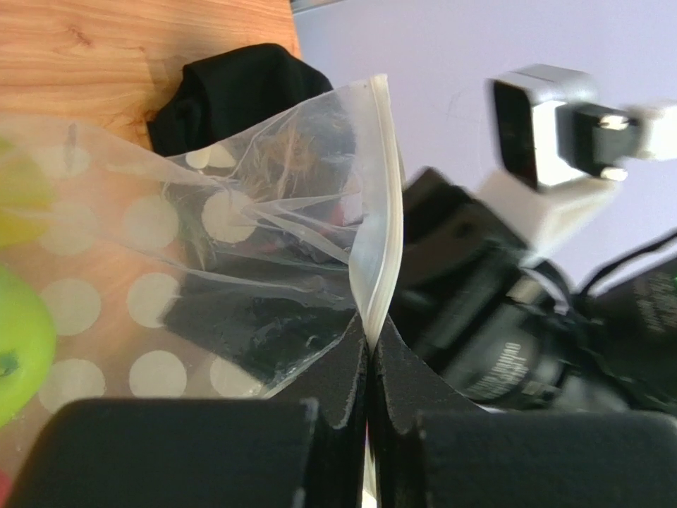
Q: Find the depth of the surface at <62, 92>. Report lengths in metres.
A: Looks like 0.302 metres.
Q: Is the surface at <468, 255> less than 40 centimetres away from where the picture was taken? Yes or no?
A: Yes.
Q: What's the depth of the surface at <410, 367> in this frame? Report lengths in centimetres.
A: It's roughly 9.6 centimetres from the lens.
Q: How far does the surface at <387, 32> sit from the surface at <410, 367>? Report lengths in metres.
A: Approximately 0.685 metres.
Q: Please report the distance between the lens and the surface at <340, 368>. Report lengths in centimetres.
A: Its depth is about 9.5 centimetres.
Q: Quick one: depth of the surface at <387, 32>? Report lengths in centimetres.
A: The depth is 68.0 centimetres.
